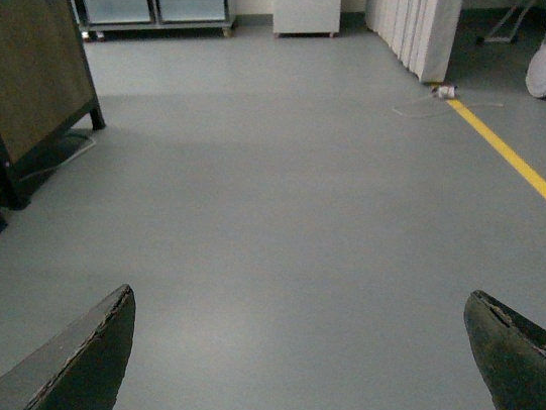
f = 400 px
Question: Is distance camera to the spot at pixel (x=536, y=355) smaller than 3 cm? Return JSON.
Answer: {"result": false}

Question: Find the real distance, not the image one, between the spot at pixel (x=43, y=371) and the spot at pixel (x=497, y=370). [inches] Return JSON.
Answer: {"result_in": 3.6}

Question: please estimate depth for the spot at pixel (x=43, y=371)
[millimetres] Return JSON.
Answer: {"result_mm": 67}

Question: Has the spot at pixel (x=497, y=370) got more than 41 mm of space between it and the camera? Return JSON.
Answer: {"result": true}

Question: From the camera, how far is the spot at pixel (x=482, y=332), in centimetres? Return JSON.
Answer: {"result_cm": 9.1}

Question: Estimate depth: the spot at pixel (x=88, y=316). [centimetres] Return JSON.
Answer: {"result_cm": 8.2}

